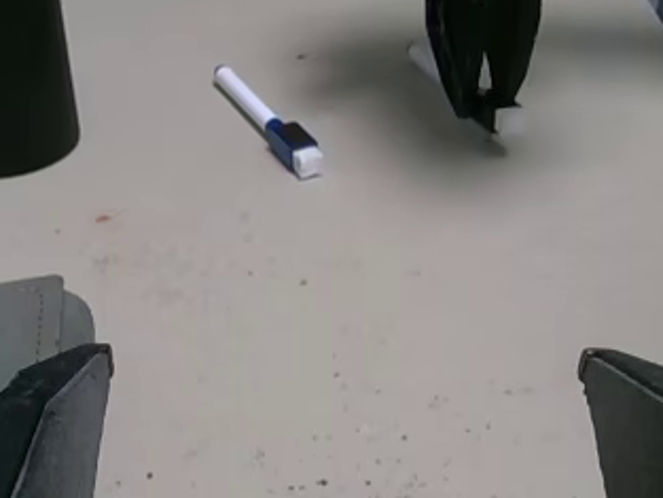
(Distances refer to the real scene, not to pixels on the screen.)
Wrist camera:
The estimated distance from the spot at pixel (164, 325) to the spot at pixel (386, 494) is 95 millimetres.
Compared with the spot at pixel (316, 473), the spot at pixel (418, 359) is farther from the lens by 34 millimetres.
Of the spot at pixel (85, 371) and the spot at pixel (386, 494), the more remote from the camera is the spot at pixel (386, 494).
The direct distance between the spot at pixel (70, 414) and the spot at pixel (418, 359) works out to 157 millimetres.
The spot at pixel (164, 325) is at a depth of 262 millimetres.
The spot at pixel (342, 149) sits 355 millimetres from the camera.
